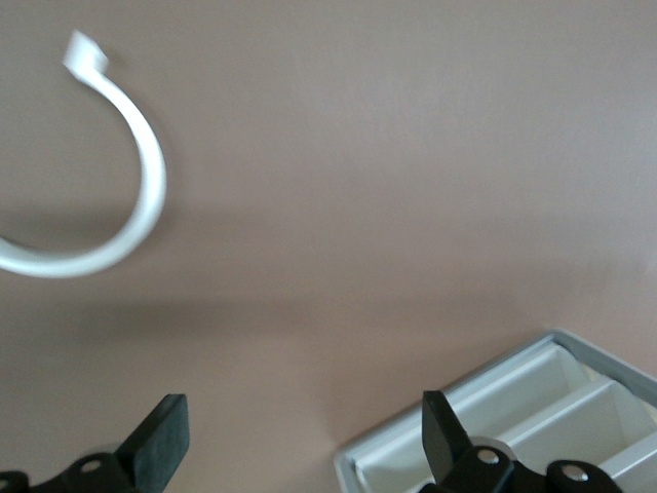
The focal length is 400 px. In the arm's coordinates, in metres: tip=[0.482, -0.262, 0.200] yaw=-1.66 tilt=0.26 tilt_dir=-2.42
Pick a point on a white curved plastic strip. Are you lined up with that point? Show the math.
White curved plastic strip: at (85, 61)
Going straight down, the gripper lands at: (275, 260)
Gap right in the image ≈ -0.127 m
Gap up in the image ≈ 0.162 m
Image right, in the arm's axes = (cos(yaw), sin(yaw)) = (cos(-1.66), sin(-1.66)) = (-0.089, -0.996)
Image up, in the arm's axes = (-sin(yaw), cos(yaw)) = (0.996, -0.089)
Move = gap right × image right + gap up × image up = -0.127 × (-0.089, -0.996) + 0.162 × (0.996, -0.089) = (0.173, 0.112) m
New position = tip + move = (0.482, -0.262) + (0.173, 0.112) = (0.655, -0.150) m
Distance to move = √(0.173² + 0.112²) = 0.206 m
Lined up (within 0.02 m)? 0.206 ≥ 0.02, so no
